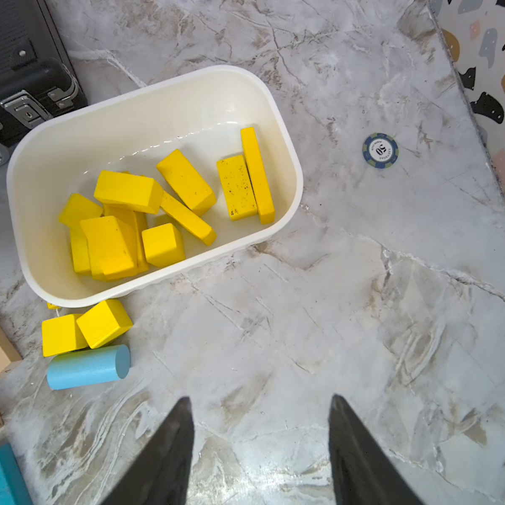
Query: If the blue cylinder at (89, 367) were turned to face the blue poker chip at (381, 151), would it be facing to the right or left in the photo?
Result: Right
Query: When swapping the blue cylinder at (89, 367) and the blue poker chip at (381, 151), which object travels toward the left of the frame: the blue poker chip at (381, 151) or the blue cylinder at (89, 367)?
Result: The blue poker chip
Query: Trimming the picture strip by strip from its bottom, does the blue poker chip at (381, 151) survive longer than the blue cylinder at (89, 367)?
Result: Yes
